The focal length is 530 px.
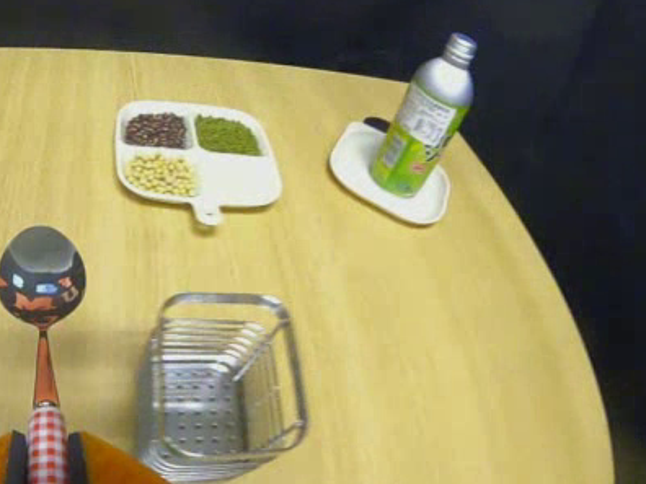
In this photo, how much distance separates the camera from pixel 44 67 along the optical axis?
1.812ft

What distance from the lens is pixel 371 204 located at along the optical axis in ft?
1.782

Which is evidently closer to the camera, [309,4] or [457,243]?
[457,243]

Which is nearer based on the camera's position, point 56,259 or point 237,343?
point 56,259

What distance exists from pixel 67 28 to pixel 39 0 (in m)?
0.062

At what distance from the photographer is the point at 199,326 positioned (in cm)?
29.3

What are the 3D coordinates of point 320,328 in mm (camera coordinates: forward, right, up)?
(410, 1, -74)

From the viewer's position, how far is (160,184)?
447 mm

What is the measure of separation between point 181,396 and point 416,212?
0.323 metres

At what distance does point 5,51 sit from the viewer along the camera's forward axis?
1.837 ft

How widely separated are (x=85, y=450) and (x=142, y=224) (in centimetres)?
32.9

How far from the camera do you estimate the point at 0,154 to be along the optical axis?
0.424 metres

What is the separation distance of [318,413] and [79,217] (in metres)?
0.261

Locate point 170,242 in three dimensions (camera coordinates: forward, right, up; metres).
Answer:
(0.420, -0.123, 0.000)

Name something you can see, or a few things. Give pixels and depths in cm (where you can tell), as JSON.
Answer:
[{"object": "spoon", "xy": [41, 312], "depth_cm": 18.0}, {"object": "wire cutlery holder", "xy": [222, 390]}]

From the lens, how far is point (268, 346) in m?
0.308

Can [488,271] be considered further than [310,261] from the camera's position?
Yes

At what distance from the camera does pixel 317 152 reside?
57.9 centimetres
